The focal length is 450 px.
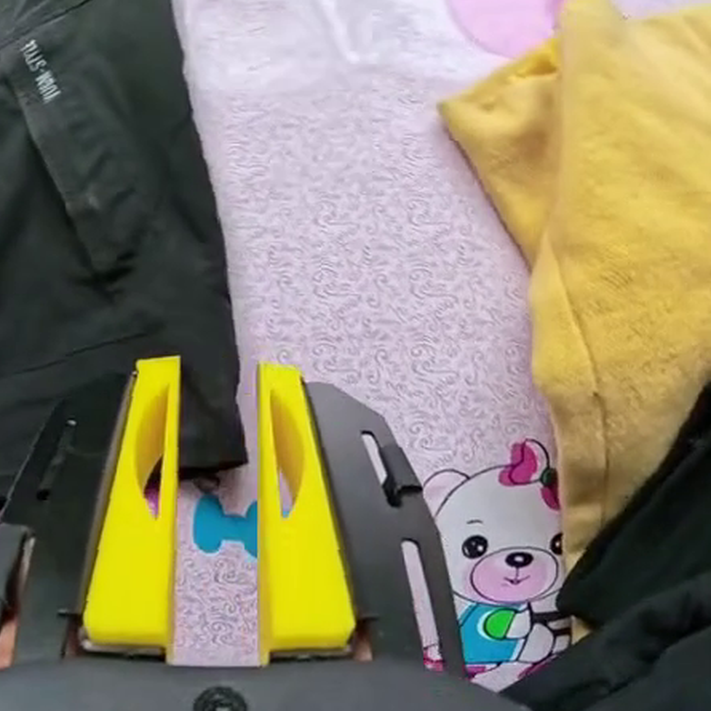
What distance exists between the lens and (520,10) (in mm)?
340

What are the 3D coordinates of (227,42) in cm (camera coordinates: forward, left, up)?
(32.2, 9.1, 26.9)

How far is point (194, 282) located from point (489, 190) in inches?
8.52

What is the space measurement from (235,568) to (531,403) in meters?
0.233

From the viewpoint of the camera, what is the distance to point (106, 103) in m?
0.291

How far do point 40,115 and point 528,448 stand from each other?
1.522 feet

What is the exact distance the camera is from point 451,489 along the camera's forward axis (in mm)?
298

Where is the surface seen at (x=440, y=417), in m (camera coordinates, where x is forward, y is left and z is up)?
(0.303, -0.057, -0.040)

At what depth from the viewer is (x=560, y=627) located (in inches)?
11.46

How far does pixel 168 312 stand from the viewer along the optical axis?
0.929 feet

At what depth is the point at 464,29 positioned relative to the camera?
335mm

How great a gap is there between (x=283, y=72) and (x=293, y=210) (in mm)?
125

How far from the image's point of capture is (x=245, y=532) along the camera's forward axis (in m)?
0.291

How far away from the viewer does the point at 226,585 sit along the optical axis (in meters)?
0.287

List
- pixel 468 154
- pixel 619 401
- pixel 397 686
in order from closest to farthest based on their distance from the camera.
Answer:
pixel 397 686 → pixel 619 401 → pixel 468 154

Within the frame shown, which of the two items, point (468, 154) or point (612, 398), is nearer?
point (612, 398)

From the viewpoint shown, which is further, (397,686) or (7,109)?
(7,109)

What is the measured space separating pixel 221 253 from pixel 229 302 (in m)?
0.033

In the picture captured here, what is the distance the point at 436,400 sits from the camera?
11.96 inches

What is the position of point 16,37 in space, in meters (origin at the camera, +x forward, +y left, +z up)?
(0.291, 0.307, 0.329)

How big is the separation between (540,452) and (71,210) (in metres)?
0.384

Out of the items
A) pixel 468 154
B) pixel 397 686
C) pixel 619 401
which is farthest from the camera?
pixel 468 154

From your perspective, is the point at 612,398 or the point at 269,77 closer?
the point at 612,398
